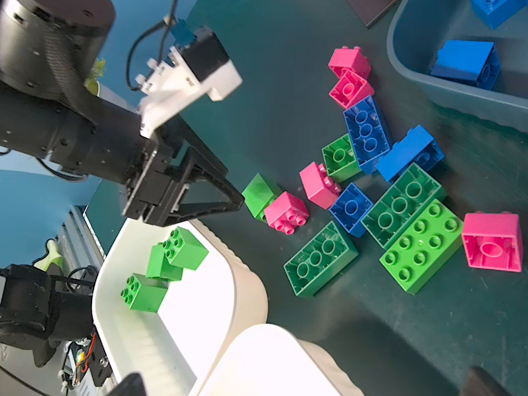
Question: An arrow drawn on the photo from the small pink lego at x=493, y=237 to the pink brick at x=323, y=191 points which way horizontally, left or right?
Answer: Left.

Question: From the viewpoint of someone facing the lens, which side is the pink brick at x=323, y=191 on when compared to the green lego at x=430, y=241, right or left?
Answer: Right.

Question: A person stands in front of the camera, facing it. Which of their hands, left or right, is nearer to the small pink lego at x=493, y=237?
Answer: Left.

